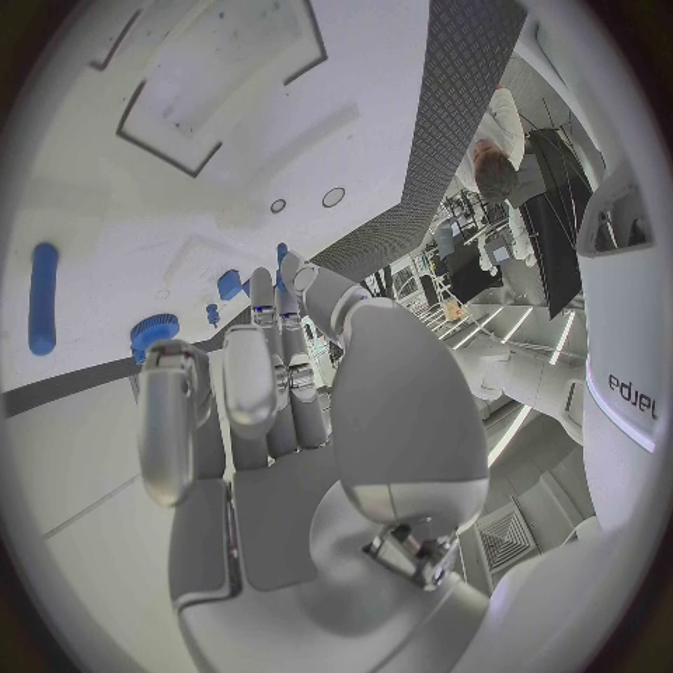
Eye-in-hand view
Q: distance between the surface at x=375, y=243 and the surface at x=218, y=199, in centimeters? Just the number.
30.6
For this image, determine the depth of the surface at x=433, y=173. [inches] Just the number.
7.2
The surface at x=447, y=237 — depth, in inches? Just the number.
59.6
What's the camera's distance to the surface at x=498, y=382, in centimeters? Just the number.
34.3
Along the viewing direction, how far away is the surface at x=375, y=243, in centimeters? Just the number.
34.5
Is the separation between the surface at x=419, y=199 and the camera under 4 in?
no
